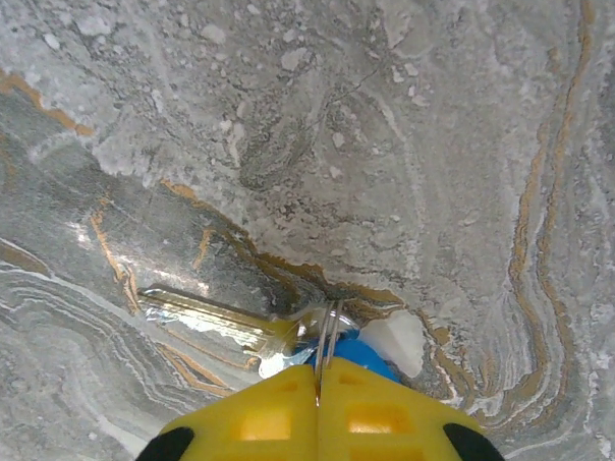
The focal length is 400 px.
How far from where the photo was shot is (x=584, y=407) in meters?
0.111

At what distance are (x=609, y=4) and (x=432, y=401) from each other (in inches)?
3.23

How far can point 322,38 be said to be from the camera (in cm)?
7.7

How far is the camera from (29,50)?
0.077 m

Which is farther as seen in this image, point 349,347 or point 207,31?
point 349,347

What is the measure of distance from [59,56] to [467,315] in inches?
4.23

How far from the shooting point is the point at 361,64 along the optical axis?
0.258ft

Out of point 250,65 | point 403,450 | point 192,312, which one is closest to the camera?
point 403,450

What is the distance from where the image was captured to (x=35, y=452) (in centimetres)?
11.6

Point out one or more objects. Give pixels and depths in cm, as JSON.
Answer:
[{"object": "keys", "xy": [205, 314], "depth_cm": 9.9}, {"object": "table", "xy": [393, 109], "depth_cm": 8.2}]

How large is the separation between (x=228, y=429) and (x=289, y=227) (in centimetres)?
4.3

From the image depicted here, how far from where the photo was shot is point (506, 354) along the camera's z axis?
0.104 m

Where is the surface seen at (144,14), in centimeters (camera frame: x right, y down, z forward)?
(-3.1, -4.1, 7.5)

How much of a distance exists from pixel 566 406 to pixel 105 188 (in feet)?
0.441

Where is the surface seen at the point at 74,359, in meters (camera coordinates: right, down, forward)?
(-0.061, 0.034, 0.104)

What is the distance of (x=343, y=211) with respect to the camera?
0.294 feet

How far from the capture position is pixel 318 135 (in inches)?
3.29

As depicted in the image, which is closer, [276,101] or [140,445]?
[276,101]
